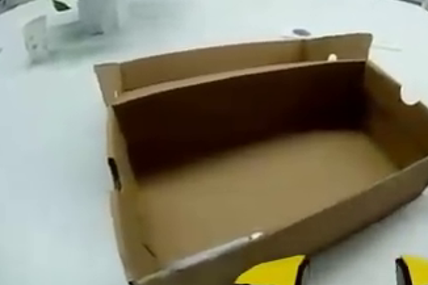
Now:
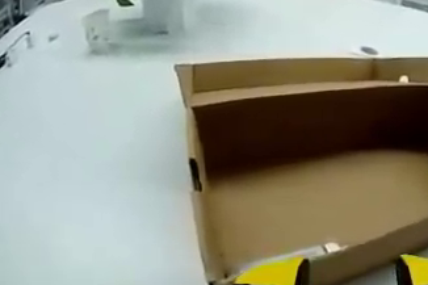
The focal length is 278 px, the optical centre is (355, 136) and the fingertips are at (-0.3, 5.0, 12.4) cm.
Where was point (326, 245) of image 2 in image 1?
[252, 235]
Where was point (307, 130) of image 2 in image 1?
[231, 117]
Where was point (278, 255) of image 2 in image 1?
[209, 249]
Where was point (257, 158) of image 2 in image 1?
[184, 151]
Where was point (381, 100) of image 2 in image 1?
[308, 80]
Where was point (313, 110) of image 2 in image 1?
[234, 97]
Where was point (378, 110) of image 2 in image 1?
[306, 91]
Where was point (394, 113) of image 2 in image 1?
[323, 92]
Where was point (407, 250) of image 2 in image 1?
[342, 232]
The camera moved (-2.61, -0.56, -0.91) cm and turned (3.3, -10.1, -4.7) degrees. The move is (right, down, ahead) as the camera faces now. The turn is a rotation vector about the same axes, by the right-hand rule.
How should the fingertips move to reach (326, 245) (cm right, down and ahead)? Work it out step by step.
Same point in image 1: (252, 235)
Lens distortion: too large to triangulate
Estimated depth: about 20.9 cm
Right of the camera: about -2.4 cm
Down from the camera: about 8.7 cm
From the fingertips = (right, down, depth) - fingertips = (-2.4, 8.7, 20.9) - (-0.3, 5.0, 12.4) = (-2.1, 3.7, 8.5) cm
Between the fingers? no
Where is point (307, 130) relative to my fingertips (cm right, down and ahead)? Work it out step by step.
Same point in image 1: (231, 117)
Lens distortion: too large to triangulate
Estimated depth: about 28.8 cm
Right of the camera = (x - centre x) * depth / focal length = (307 - 355) * 28.8 / 278 = -5.0 cm
Down from the camera = (y - centre y) * depth / focal length = (130 - 136) * 28.8 / 278 = -0.6 cm
From the fingertips = (right, down, depth) - fingertips = (-5.0, -0.6, 28.8) - (-0.3, 5.0, 12.4) = (-4.7, -5.6, 16.4) cm
Between the fingers? no
